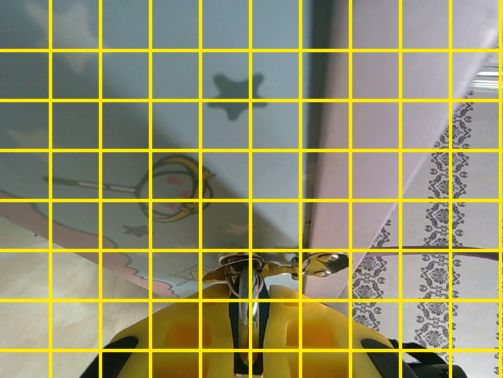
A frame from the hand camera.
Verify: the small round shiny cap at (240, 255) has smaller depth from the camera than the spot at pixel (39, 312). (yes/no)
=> Yes.
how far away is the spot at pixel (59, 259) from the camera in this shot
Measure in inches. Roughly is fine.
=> 5 inches.
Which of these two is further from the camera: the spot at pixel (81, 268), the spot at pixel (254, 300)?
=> The spot at pixel (81, 268).
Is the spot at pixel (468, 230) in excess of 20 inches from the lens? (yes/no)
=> Yes.
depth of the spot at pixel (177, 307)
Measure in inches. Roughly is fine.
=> 3 inches.
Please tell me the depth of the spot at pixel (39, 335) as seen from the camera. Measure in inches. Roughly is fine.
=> 4 inches.
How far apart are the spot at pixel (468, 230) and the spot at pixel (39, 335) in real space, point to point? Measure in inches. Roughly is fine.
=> 28 inches.
